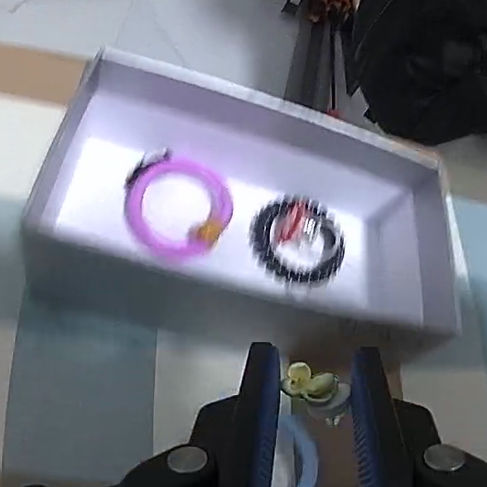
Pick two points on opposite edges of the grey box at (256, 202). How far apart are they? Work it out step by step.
Actual span: about 11.2 cm
Opposite edges: (226, 339), (279, 100)
Span in the image = sqrt((279 - 226)^2 + (339 - 100)^2) = 245 px
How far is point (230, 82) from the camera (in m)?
0.92
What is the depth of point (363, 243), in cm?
29.5
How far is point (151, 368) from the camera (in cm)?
21.1
